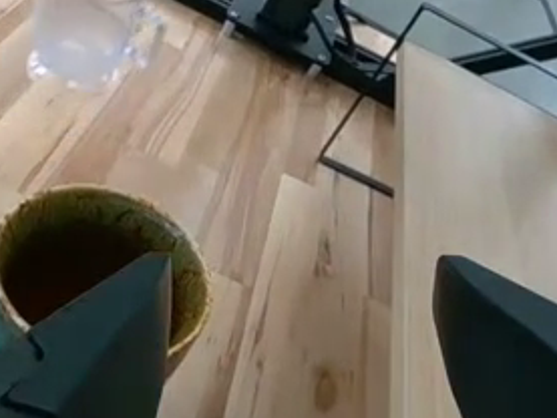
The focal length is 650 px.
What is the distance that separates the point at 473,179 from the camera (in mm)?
427

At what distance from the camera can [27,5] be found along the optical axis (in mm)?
589

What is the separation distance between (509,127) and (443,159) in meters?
0.111

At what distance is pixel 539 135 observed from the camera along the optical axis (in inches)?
20.48

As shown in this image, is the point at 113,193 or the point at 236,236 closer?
the point at 113,193

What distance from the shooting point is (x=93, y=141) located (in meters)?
0.512

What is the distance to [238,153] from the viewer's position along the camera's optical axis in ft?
1.913

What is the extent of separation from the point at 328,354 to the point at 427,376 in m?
0.190

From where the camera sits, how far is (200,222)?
506 millimetres

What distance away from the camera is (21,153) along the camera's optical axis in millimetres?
470

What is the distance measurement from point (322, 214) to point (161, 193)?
15.1 centimetres

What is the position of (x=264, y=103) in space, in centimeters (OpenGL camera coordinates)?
(-1.5, 10.8, -65.7)

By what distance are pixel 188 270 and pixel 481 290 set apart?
247 millimetres

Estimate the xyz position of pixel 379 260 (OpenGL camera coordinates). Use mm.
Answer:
(87, -44, -574)

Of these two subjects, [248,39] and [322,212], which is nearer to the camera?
[322,212]

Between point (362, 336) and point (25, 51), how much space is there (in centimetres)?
36.8

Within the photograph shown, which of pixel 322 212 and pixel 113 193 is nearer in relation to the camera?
pixel 113 193

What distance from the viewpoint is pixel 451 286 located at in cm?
10.0

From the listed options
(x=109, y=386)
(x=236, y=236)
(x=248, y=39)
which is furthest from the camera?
(x=248, y=39)

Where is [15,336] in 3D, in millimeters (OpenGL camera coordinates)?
(-107, -52, -263)

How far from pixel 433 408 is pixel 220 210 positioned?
0.281 meters

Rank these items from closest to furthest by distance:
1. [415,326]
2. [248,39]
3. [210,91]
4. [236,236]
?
[415,326], [236,236], [210,91], [248,39]

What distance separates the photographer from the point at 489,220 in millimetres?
403
